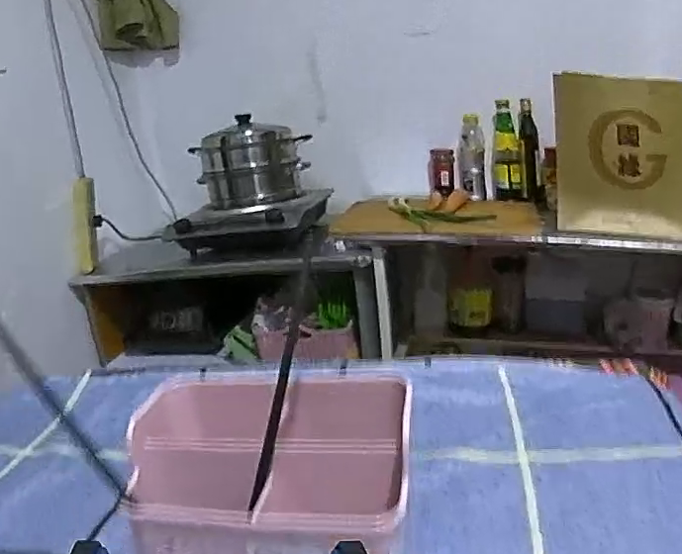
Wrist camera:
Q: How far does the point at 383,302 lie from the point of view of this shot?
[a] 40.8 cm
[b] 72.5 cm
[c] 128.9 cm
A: [c] 128.9 cm
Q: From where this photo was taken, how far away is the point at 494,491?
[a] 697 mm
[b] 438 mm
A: [b] 438 mm
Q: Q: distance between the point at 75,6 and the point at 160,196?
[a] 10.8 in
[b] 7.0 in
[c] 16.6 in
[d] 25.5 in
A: [d] 25.5 in
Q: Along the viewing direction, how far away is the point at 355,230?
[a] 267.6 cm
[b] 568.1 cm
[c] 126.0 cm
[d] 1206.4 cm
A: [c] 126.0 cm
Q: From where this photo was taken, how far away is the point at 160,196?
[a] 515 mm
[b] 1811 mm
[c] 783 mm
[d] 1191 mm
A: [b] 1811 mm
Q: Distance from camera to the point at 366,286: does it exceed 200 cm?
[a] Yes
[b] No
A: [b] No
